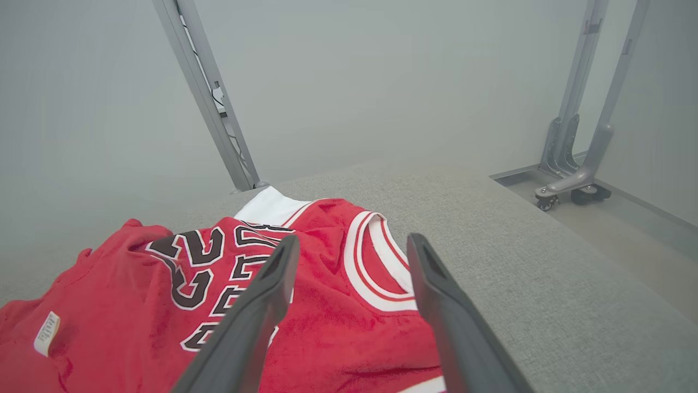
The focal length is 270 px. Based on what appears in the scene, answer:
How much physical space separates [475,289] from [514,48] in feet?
2.442

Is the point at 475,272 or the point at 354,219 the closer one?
the point at 475,272

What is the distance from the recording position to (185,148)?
63.3 centimetres

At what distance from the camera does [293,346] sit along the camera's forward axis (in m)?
0.181

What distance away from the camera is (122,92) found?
545 millimetres

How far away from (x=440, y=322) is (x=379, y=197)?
0.928 ft

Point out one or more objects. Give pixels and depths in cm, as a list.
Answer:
- collar [375, 257]: 25.1 cm

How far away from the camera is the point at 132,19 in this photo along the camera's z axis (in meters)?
0.493

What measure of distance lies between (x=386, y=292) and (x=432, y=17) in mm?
656

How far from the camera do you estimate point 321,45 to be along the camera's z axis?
59.7 centimetres

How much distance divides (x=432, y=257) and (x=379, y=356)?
0.323 feet

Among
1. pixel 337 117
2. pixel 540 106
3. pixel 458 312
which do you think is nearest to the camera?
pixel 458 312

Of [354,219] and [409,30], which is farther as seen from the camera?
[409,30]

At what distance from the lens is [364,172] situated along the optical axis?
17.13 inches

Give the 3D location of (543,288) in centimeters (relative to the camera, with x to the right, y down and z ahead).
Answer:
(15.5, 7.3, 20.9)

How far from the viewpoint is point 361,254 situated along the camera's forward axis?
25.3 centimetres

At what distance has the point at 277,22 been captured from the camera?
55.9cm

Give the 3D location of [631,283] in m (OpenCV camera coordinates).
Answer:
(0.225, 0.069, 0.202)
